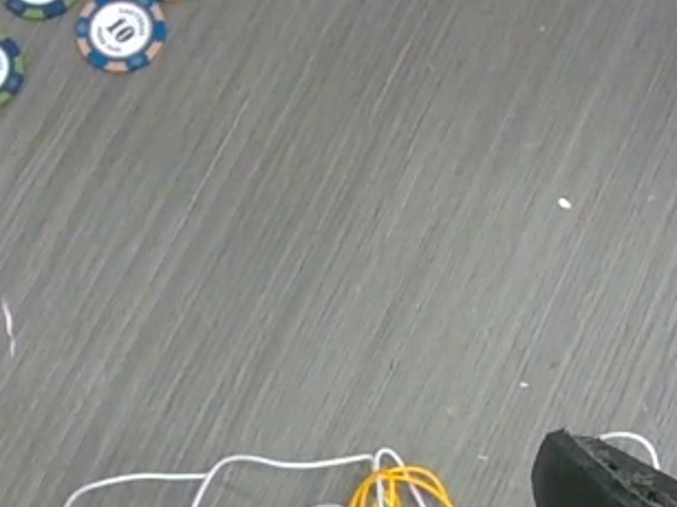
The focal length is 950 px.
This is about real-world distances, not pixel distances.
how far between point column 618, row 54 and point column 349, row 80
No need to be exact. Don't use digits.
Twelve centimetres

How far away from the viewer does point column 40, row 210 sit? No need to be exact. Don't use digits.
Forty-one centimetres

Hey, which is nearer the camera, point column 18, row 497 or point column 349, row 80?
Point column 18, row 497

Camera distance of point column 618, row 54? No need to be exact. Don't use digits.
Forty-four centimetres

